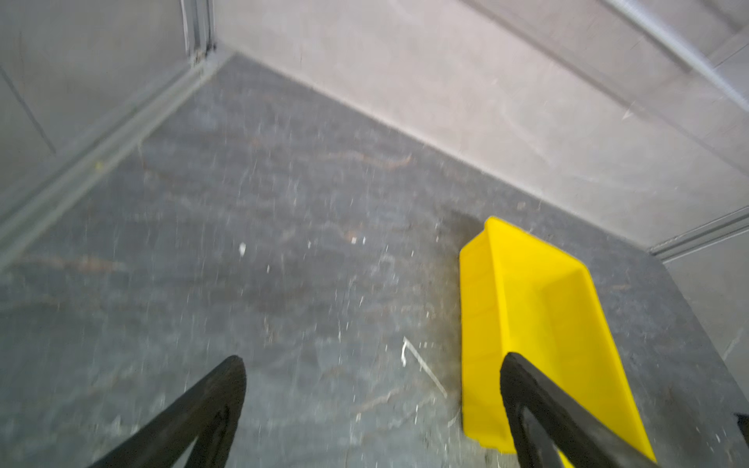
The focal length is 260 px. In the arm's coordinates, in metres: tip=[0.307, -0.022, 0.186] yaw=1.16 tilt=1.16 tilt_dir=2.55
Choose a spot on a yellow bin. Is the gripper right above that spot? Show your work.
Yellow bin: at (531, 311)
Spot straight below the gripper: (292, 417)
Error right in the image ≈ 0.335 m
Error up in the image ≈ 0.132 m
Image right, in the arm's axes = (cos(yaw), sin(yaw)) = (cos(1.16), sin(1.16)) = (0.399, 0.917)
Image up, in the arm's axes = (-sin(yaw), cos(yaw)) = (-0.917, 0.399)
Move = error right × image right + error up × image up = 0.335 × (0.399, 0.917) + 0.132 × (-0.917, 0.399) = (0.013, 0.360) m
New position = tip + move = (0.307, -0.022) + (0.013, 0.360) = (0.320, 0.338) m
Distance to move = √(0.013² + 0.360²) = 0.360 m
Lined up (within 0.02 m)? 0.360 ≥ 0.02, so no
